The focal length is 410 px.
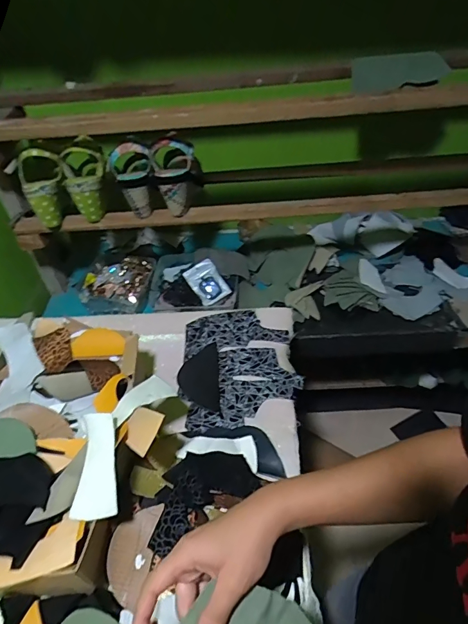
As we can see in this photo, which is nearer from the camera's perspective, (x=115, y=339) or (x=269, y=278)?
(x=115, y=339)

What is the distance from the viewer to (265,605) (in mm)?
334

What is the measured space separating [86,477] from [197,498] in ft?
0.45

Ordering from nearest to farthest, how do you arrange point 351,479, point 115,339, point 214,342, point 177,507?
point 351,479
point 177,507
point 115,339
point 214,342

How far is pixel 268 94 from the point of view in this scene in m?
0.72

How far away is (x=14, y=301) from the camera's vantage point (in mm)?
903

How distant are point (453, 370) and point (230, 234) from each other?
0.74 m

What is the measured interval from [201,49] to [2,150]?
421 millimetres

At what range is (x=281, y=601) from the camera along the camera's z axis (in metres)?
0.34

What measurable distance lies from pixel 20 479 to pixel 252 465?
11.45 inches

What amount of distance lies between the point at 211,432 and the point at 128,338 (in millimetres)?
188

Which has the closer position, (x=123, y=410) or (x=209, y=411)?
(x=123, y=410)

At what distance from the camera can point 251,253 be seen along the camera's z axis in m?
1.02

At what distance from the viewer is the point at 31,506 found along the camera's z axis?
43.3 cm

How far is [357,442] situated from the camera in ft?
4.83

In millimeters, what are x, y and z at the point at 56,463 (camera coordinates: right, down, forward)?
(-210, 179, 487)

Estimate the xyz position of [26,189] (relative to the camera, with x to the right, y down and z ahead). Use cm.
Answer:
(-36.9, -21.7, 73.0)

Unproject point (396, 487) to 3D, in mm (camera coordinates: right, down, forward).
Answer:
(135, 146, 344)

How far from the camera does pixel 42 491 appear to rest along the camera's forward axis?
445 millimetres

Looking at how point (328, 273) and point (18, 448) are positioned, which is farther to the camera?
point (328, 273)

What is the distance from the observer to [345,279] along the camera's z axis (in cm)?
97.3

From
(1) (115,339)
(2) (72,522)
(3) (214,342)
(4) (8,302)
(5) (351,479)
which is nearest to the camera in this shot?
(5) (351,479)

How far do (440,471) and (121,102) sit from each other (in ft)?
2.55
